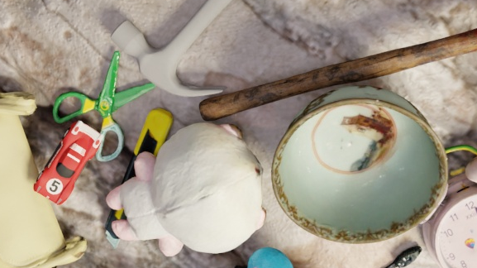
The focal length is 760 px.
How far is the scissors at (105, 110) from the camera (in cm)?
83.5
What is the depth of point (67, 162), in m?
0.81
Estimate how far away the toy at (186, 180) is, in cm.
80.1
